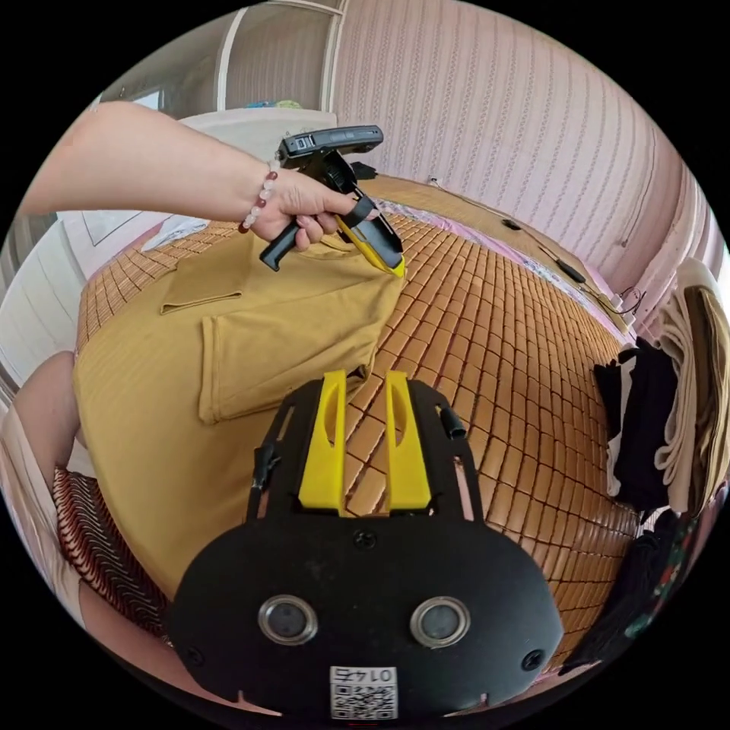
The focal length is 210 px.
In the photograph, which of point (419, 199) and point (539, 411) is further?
point (419, 199)

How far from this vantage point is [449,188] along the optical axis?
1.06 m

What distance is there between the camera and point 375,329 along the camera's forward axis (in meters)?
0.25

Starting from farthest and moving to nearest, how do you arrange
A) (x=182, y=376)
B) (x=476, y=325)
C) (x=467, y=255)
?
(x=467, y=255) > (x=476, y=325) > (x=182, y=376)

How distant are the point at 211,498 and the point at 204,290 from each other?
11.91 inches

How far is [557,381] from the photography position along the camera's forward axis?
9.46 inches

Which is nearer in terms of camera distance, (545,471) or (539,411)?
(545,471)

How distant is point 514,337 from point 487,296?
0.09m

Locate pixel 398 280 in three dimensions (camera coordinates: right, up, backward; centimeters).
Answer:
(5.0, 14.1, -31.5)

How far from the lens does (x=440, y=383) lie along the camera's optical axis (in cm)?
21.4

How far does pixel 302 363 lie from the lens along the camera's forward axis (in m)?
0.21

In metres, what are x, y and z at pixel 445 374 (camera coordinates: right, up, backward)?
(0.085, -0.004, -0.223)

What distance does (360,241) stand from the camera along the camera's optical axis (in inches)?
8.43

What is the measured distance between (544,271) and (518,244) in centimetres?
19.6

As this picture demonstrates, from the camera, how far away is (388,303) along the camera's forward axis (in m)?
0.28

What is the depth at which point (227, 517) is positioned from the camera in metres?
0.12

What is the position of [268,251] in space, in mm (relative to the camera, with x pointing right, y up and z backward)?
(-108, 130, -196)

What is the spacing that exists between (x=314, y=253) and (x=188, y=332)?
0.25m

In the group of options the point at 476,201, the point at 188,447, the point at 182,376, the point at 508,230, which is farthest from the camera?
the point at 476,201

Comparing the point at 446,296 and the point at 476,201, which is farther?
the point at 476,201

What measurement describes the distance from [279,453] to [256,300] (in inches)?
10.25

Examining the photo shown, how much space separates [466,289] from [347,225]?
23.6 cm

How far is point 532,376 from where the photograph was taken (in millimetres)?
239
